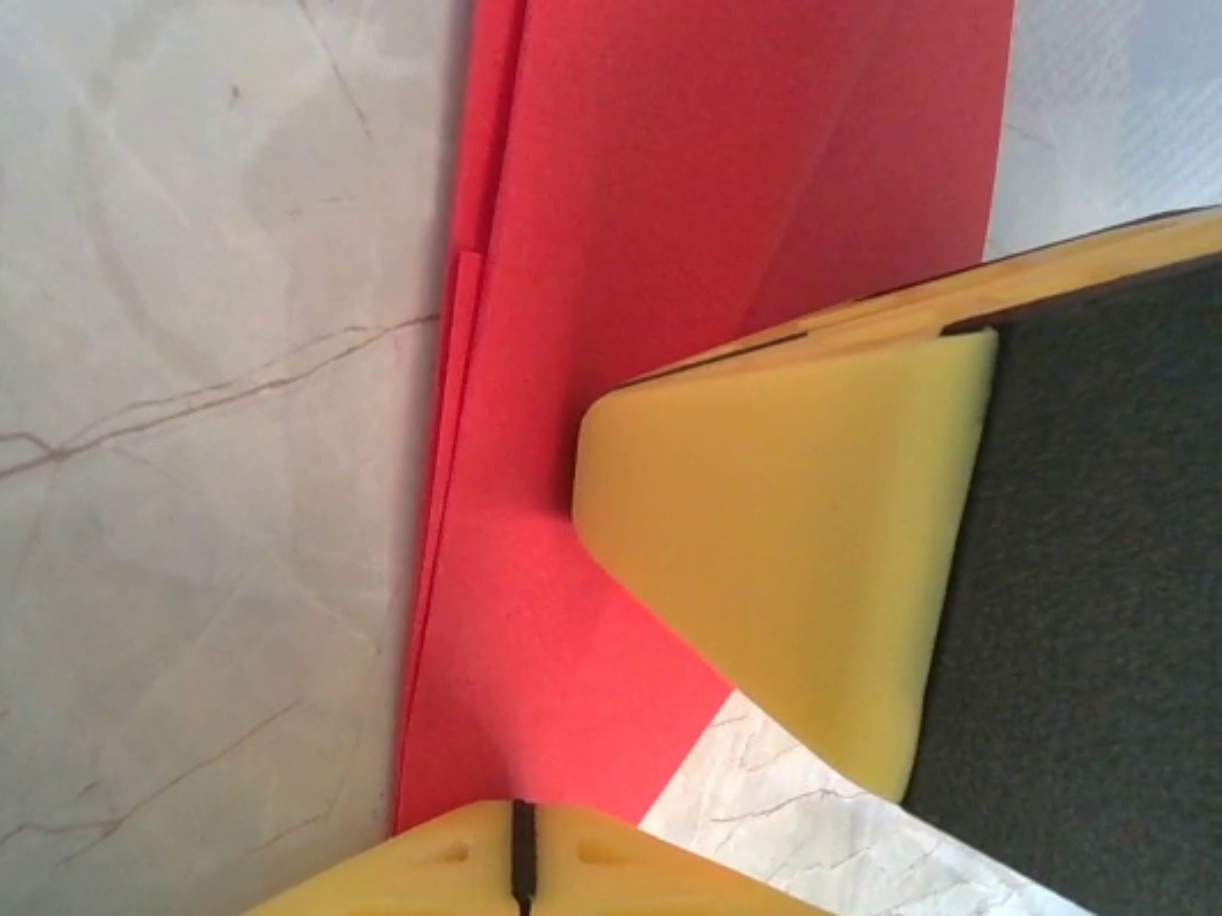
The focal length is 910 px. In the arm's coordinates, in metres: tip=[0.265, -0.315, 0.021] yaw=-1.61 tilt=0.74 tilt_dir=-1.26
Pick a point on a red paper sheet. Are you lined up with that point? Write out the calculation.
Red paper sheet: pixel (712, 148)
Where the gripper would land if it went straight down: (497, 837)
Gap right in the image ~ 0.029 m
Gap up in the image ~ 0.072 m
Image right, in the arm's axes = (cos(yaw), sin(yaw)) = (cos(-1.61), sin(-1.61)) = (-0.039, -0.999)
Image up, in the arm's axes = (-sin(yaw), cos(yaw)) = (0.999, -0.039)
Move = gap right * image right + gap up * image up = 0.029 * (-0.039, -0.999) + 0.072 * (0.999, -0.039) = (0.071, -0.032) m
Goal = tip + move = (0.265, -0.315) + (0.071, -0.032) = (0.336, -0.347) m
Length of the move = sqrt(0.071**2 + (-0.032)**2) = 0.078 m
Lined up (within 0.02 m)? 0.078 >= 0.02, so no
